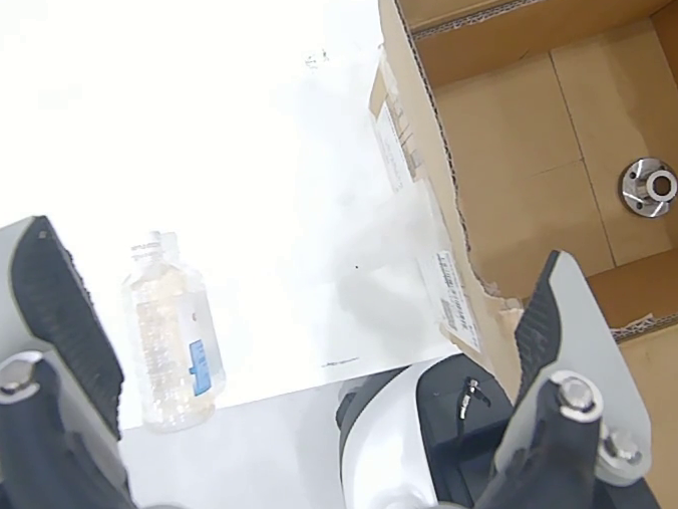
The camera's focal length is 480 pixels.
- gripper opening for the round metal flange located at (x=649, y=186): 5.2 cm.
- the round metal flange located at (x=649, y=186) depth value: 43.6 cm.
